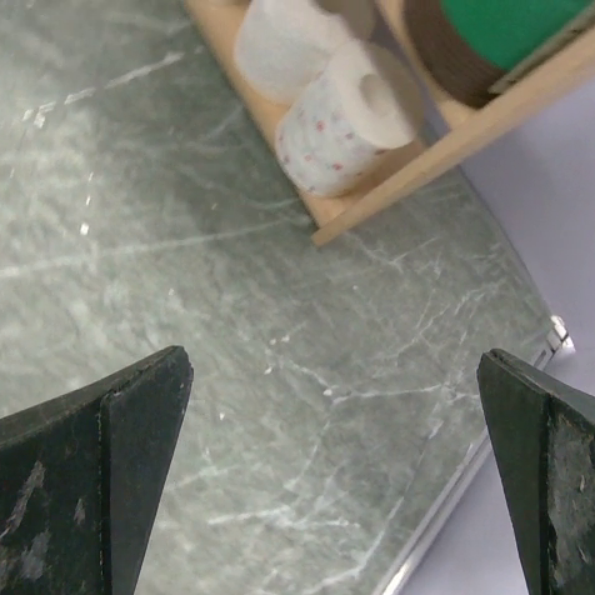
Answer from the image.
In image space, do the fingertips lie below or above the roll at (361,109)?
Below.
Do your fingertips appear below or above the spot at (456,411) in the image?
Above.
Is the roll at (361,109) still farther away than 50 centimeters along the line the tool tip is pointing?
No.
